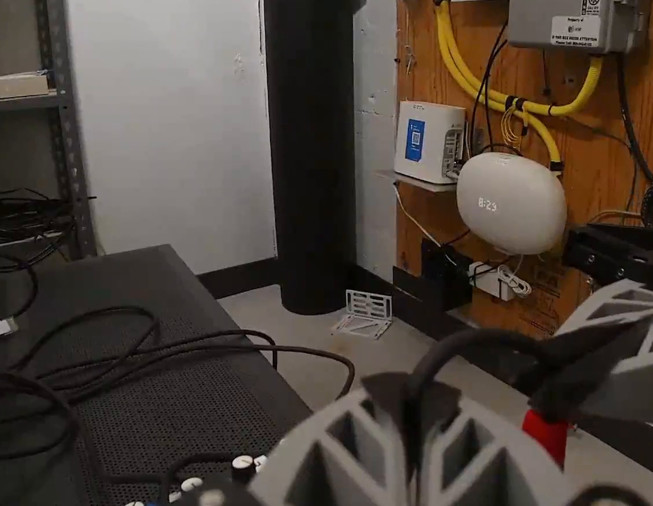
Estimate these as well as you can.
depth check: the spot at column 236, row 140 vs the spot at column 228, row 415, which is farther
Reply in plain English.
That would be the spot at column 236, row 140.
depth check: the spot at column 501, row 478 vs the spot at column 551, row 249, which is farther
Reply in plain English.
That would be the spot at column 551, row 249.
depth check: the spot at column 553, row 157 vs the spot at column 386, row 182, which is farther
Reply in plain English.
That would be the spot at column 386, row 182.
